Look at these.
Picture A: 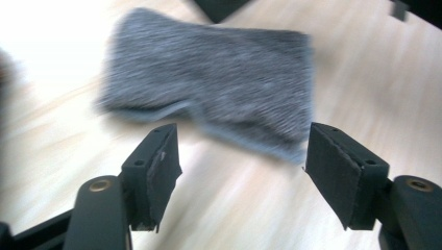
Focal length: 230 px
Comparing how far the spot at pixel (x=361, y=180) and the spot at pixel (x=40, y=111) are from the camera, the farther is the spot at pixel (x=40, y=111).
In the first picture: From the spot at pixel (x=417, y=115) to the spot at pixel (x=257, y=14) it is 19.1 cm.
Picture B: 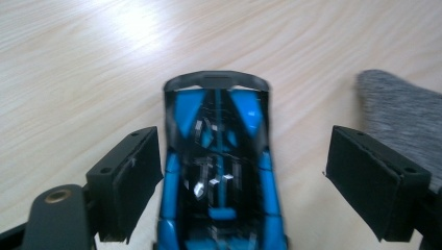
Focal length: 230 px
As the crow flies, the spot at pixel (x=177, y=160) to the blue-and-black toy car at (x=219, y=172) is 2.4 cm.
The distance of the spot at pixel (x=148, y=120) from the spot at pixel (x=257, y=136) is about 8.3 cm.
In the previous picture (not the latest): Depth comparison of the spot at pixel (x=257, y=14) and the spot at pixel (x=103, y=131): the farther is the spot at pixel (x=257, y=14).
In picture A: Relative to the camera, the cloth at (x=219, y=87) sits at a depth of 16.0 cm.
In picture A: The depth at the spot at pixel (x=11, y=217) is 11.5 cm.
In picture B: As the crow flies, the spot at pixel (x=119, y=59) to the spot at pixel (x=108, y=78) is 2.2 cm.
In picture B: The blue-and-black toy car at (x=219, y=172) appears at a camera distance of 12.0 cm.
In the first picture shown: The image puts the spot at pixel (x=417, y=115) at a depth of 22.5 cm.
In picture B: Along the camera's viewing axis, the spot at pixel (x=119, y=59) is 19.5 cm out.
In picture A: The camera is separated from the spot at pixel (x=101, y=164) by 13.6 cm.
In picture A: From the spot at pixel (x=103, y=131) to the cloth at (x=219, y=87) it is 8.2 cm.
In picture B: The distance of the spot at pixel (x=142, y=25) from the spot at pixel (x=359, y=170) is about 22.1 cm.
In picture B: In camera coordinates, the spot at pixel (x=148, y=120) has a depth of 16.7 cm.
